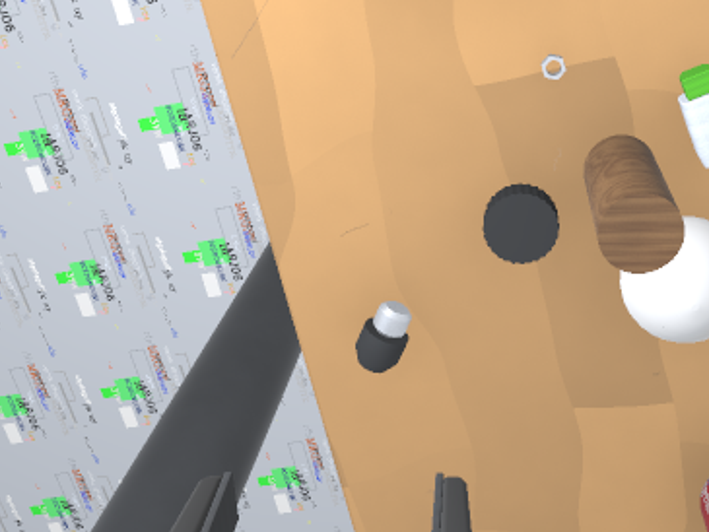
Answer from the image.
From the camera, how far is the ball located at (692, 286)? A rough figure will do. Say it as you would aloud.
thirty-nine centimetres

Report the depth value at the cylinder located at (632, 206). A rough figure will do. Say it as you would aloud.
thirty-five centimetres

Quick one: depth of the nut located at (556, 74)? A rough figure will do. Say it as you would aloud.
forty-one centimetres

